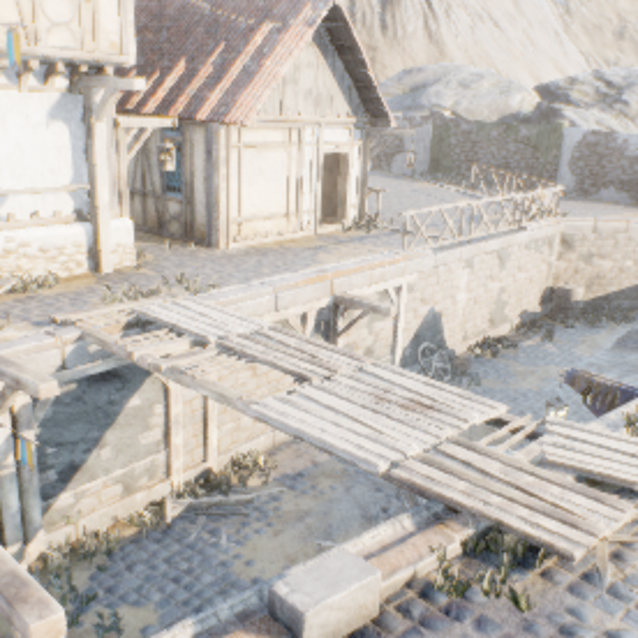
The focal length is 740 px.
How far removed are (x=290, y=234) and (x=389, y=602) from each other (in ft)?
49.4

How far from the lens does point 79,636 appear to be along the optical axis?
32.4 ft

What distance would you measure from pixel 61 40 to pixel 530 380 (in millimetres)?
13700

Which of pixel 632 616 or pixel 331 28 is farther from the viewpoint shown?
pixel 331 28

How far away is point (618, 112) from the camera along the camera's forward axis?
38.5m

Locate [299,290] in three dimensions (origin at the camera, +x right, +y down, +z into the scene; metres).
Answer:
(-0.33, -0.54, 15.01)

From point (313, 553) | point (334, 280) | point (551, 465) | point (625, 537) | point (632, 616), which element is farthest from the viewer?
point (334, 280)

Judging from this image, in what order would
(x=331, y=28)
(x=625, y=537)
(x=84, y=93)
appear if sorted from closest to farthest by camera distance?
1. (x=625, y=537)
2. (x=84, y=93)
3. (x=331, y=28)

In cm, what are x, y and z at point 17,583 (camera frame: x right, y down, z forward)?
(-229, 205, 576)

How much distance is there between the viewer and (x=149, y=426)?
12797 millimetres

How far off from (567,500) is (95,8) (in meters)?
12.0

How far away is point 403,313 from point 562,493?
1162cm

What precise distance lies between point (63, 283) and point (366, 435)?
8699 millimetres

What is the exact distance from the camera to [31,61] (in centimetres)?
1338

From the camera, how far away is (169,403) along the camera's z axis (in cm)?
1290

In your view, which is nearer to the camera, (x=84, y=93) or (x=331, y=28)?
(x=84, y=93)

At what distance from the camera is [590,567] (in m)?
6.19

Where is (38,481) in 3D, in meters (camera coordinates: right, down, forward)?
(-4.11, 2.45, 11.16)

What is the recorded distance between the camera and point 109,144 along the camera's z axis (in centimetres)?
1540

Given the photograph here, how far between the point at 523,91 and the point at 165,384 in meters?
33.1

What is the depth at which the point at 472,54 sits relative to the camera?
219ft

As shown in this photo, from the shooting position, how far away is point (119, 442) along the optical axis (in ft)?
40.5

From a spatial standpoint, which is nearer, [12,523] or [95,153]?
[12,523]
